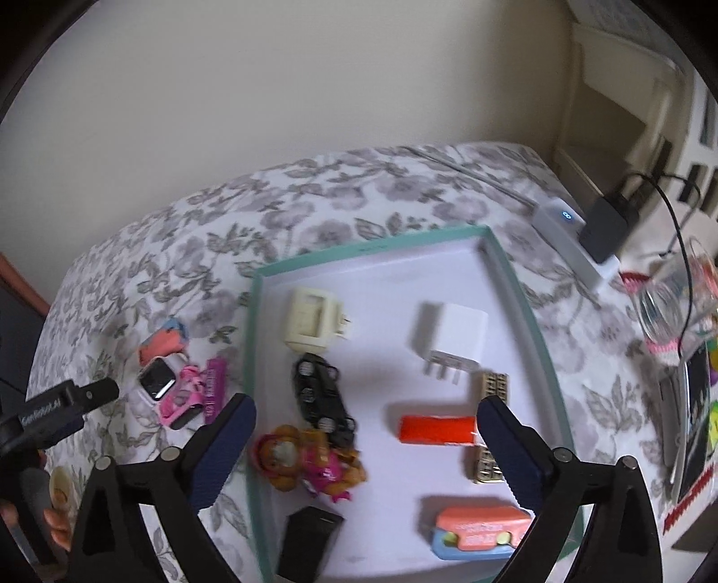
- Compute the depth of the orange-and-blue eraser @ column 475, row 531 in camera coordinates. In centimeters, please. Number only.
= 12.7
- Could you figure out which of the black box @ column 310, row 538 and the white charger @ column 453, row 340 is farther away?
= white charger
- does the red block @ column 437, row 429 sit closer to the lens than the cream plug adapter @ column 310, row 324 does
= Yes.
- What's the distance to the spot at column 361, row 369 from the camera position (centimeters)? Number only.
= 21.9
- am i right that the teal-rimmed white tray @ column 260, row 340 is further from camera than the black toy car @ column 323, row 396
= Yes.
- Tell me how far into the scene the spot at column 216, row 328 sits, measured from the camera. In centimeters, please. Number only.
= 26.4
